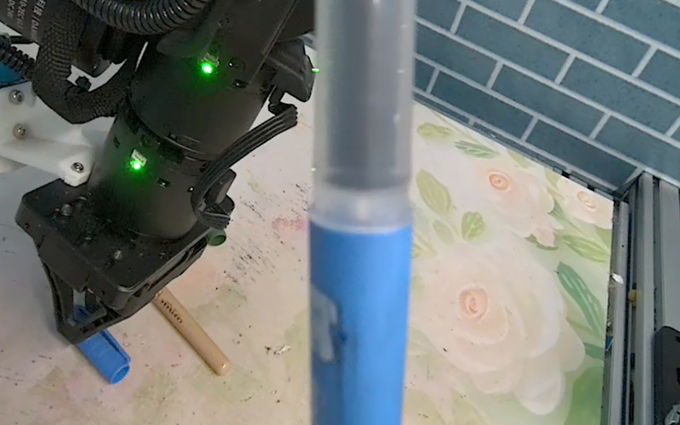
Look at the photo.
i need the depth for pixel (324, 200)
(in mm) 59 mm
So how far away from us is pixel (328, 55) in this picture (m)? 0.055 m
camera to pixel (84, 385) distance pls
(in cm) 33.6 cm
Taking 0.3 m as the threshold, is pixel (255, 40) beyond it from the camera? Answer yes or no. No
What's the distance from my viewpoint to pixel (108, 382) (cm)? 34.0 cm
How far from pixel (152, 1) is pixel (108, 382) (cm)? 22.4 cm
